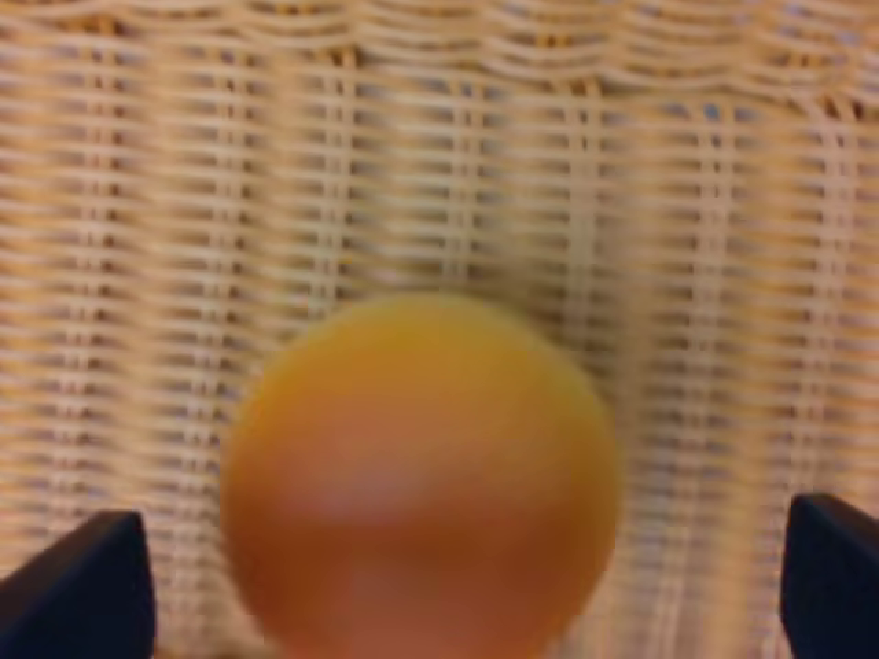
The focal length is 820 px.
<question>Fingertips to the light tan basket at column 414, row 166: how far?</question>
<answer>Around 3.3 inches, I'd say.</answer>
